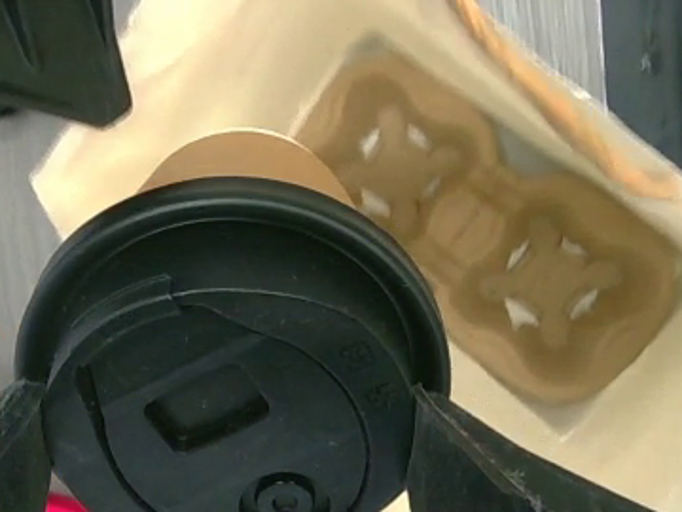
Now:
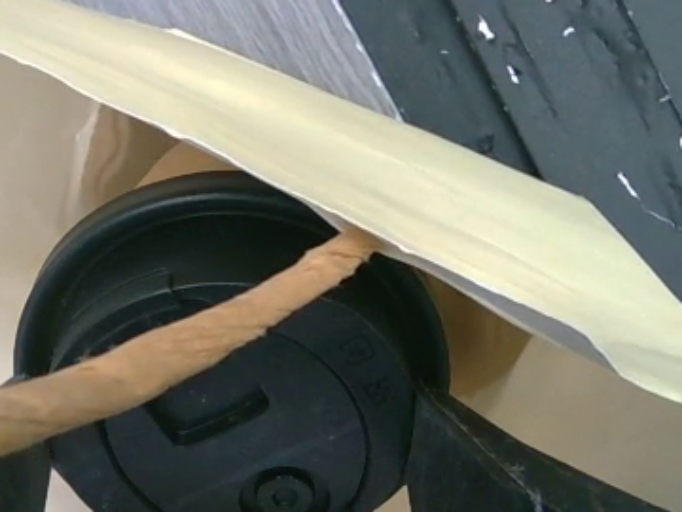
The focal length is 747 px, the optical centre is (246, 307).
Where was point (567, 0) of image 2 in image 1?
out of view
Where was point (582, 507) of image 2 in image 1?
on the gripper
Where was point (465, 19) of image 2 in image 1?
out of view
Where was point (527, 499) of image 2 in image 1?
on the gripper
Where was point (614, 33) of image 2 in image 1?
out of view
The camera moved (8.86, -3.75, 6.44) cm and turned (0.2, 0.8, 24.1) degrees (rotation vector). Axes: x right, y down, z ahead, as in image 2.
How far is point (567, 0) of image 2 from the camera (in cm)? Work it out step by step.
Same point in image 1: out of view, so can't triangulate
Depth by eye ≈ 31.6 cm
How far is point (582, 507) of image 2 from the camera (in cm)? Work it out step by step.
Same point in image 1: it moves with the camera, so can't triangulate
Depth by eye ≈ 8.4 cm
